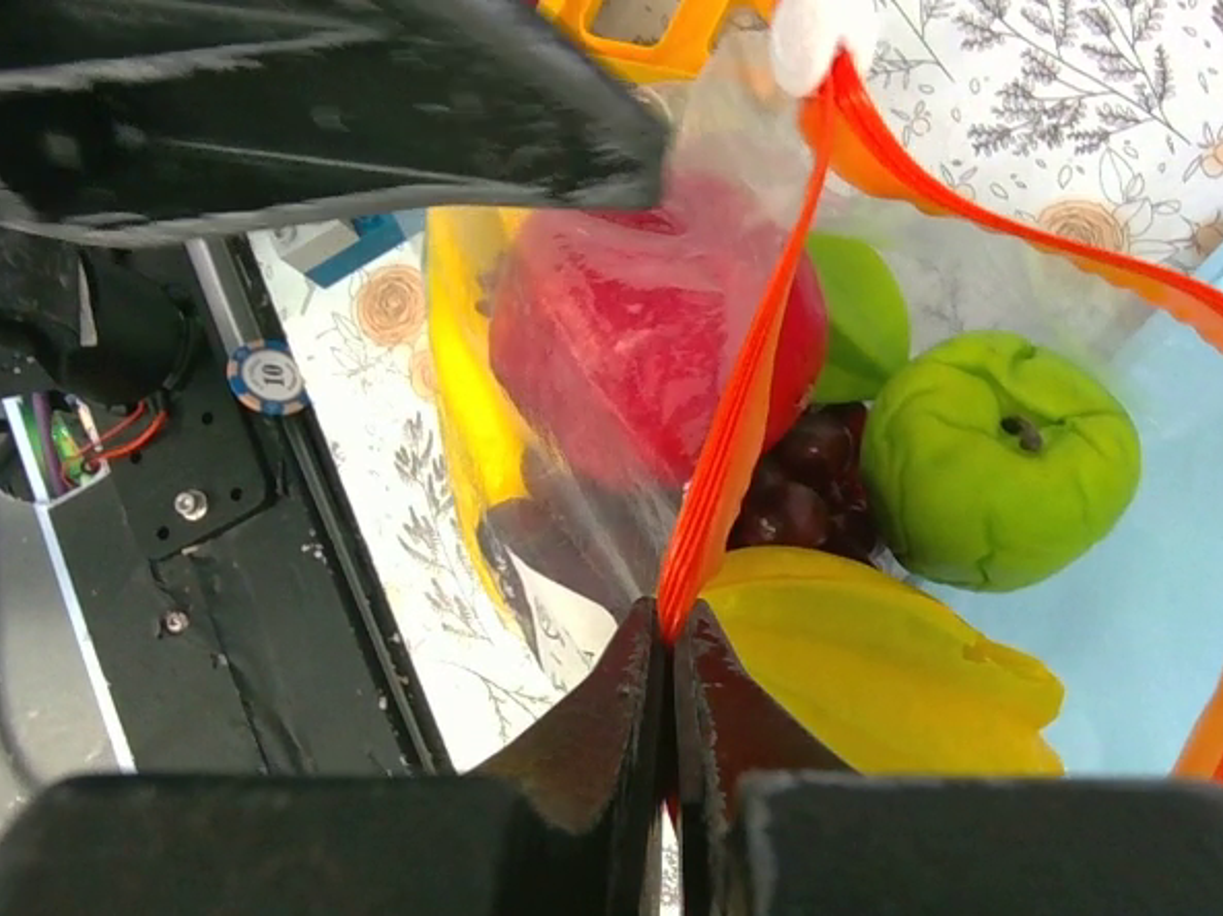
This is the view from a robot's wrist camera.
Question: Looking at the picture, what's the actual width of the food at (999, 438)? (Unit: m) Number only.
Answer: 0.065

Question: How far is the bag at (640, 331) away from the food at (999, 438)? (Unit: m) Number only.
Answer: 0.098

Question: Estimate the distance between the camera and the bag at (640, 331). (Unit: m) Number only.
Answer: 0.179

